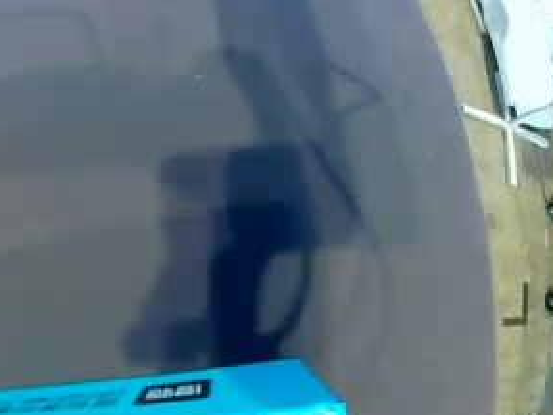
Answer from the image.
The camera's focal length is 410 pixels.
Input: Measure pixel x=398, y=241 to pixel x=285, y=145, straight line. Answer in millimetres.
Output: 144
Input: Guess how far pixel x=342, y=312 is from the lens. Answer in millimetres.
Output: 372
Input: which one is more distant pixel x=490, y=358 or pixel x=479, y=158
Output: pixel x=479, y=158
Input: In this picture, how far from the camera is pixel x=492, y=385? Answer in millimetres.
Output: 386
Input: So how far away from us is pixel x=488, y=400 in this picture? Answer in millimetres.
Output: 382
Input: please estimate depth for pixel x=398, y=241
Answer in millimetres.
Output: 394
